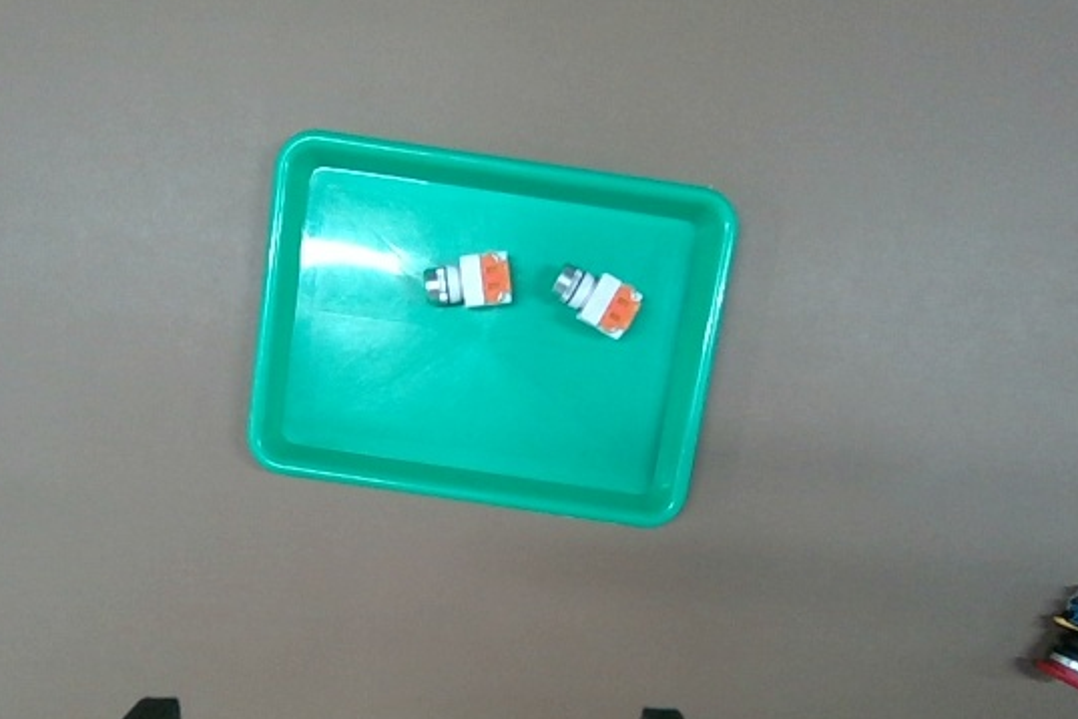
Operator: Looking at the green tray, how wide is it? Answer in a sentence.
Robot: I'd estimate 0.333 meters.
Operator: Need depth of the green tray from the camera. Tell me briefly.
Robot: Depth: 0.607 meters.
